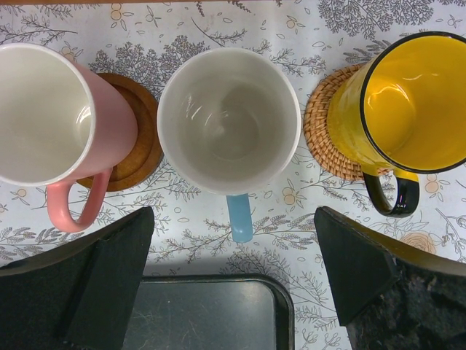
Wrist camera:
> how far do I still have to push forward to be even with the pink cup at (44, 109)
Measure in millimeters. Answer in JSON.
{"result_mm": 91}
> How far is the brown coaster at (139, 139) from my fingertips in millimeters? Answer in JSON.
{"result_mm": 154}
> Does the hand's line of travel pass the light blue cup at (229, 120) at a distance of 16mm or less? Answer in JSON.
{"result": false}
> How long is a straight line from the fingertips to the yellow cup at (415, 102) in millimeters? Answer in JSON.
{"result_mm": 203}
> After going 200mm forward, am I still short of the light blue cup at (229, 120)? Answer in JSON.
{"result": false}
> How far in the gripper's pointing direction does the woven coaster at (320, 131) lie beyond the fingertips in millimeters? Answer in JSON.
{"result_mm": 121}
